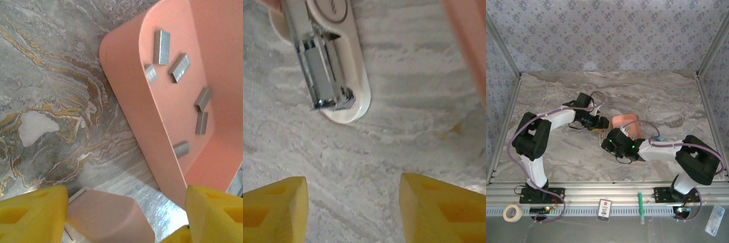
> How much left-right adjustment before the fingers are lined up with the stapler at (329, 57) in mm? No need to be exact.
left by 10
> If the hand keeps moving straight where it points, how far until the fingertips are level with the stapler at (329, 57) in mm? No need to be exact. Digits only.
41
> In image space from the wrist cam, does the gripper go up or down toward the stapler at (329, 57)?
up
